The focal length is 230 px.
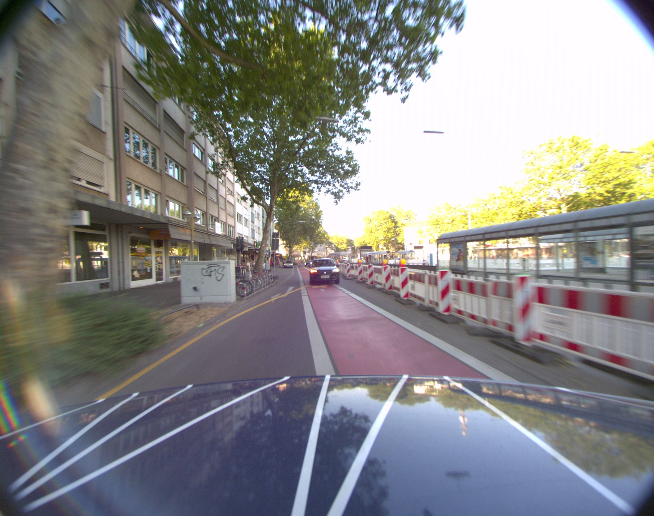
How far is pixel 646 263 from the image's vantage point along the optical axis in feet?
22.1

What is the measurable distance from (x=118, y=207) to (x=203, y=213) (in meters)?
12.7

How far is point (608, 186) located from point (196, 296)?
42.2m

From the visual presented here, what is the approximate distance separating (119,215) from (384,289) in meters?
10.9

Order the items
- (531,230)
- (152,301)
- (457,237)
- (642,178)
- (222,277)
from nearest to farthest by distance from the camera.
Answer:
1. (222,277)
2. (152,301)
3. (531,230)
4. (457,237)
5. (642,178)

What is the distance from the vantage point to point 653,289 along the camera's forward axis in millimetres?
6602

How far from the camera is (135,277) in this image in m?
12.1

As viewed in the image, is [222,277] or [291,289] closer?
[222,277]

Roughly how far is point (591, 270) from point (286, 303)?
2133 cm

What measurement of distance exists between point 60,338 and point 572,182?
46572mm

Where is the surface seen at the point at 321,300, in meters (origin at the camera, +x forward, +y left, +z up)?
(8.95, 0.25, -1.56)

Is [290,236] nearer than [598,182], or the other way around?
[598,182]

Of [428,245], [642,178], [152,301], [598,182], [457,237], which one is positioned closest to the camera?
[152,301]

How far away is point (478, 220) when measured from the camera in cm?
5312

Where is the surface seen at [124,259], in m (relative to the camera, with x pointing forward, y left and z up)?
(11.27, 10.02, 0.06)

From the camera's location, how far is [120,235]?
36.5 ft

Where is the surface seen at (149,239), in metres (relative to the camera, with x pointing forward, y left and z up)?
(12.93, 10.07, 1.17)

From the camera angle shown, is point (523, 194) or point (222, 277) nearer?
point (222, 277)

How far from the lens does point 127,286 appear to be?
451 inches

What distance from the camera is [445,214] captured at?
5705 centimetres

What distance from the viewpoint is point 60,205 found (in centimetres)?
297

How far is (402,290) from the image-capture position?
7.57 meters

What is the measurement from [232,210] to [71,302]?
93.3 feet
